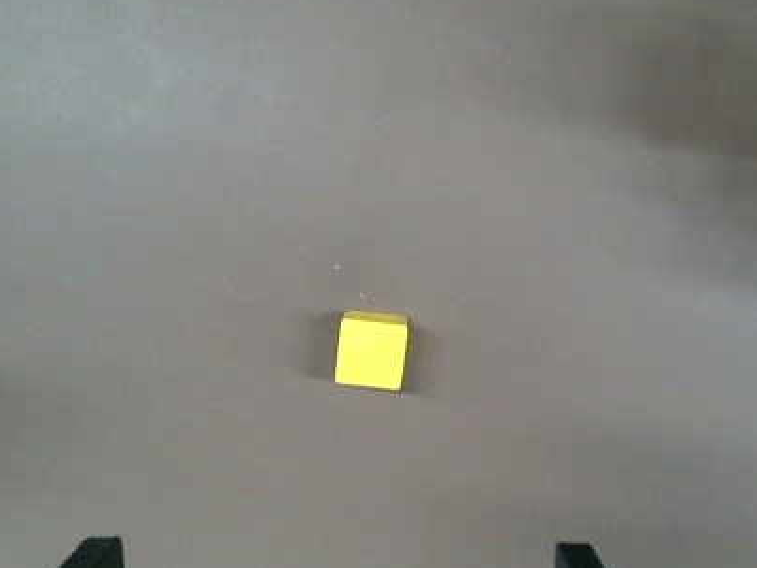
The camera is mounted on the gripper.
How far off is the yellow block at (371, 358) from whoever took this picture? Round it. 53 cm.
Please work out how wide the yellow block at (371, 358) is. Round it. 5 cm.
